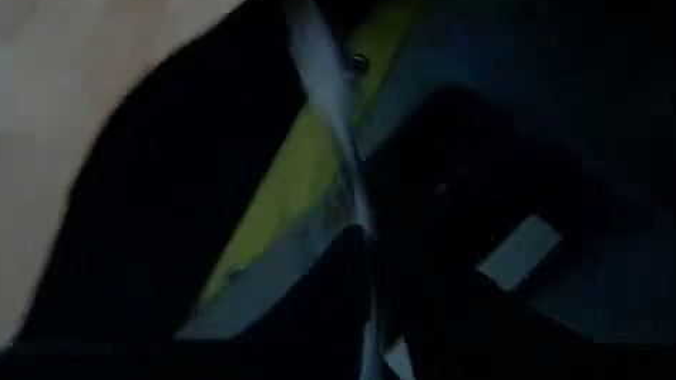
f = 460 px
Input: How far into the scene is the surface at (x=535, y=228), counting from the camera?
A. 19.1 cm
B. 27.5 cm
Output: A.
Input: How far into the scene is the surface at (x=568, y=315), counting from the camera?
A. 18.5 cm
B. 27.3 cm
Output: A.
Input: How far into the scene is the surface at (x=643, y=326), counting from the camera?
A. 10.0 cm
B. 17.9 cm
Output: B.
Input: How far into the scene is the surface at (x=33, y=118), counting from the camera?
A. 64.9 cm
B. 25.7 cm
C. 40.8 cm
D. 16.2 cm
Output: B.
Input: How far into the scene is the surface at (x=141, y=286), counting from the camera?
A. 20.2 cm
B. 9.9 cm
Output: A.
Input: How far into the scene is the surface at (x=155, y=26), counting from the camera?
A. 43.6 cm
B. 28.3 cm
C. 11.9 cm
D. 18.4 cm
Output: B.
